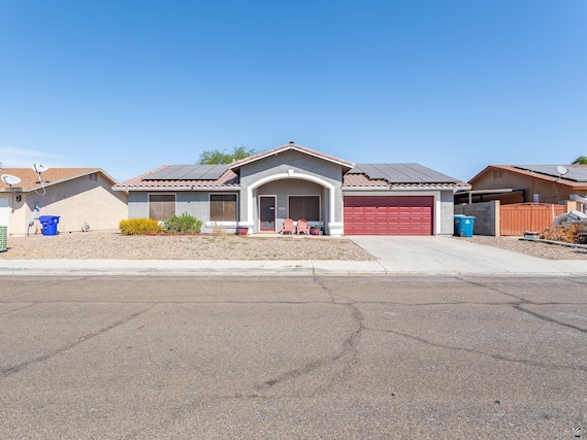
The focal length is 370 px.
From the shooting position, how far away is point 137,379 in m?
3.69

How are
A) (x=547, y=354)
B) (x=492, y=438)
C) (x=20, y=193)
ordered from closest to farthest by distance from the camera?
1. (x=492, y=438)
2. (x=547, y=354)
3. (x=20, y=193)

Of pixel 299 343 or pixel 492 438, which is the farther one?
pixel 299 343

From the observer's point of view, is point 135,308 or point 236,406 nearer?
point 236,406

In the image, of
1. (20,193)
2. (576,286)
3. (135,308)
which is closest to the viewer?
(135,308)

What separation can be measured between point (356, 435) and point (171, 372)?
2.05 m

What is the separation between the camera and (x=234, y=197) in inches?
852

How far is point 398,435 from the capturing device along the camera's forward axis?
9.33 ft

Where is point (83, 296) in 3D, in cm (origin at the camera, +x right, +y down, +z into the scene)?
(-434, 157, 749)

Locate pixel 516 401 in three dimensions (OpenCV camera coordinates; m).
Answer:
(1.99, 1.63, 3.39)

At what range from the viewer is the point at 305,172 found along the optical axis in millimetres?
20583

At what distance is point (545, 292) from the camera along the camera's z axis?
27.1 ft

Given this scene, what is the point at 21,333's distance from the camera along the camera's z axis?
5.07 metres

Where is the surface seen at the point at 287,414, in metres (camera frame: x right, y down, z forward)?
(-0.05, 1.63, 3.09)

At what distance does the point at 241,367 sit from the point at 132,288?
5.39 m

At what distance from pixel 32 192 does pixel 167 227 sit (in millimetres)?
9469

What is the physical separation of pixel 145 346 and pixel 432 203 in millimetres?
19579

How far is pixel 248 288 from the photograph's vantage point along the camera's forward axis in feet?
27.9

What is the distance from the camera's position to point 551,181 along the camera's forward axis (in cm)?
2377

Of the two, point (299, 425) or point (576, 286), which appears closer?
point (299, 425)

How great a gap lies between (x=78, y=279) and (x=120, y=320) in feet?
15.5

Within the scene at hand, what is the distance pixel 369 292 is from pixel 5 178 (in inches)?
860

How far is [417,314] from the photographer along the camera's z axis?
20.5 ft
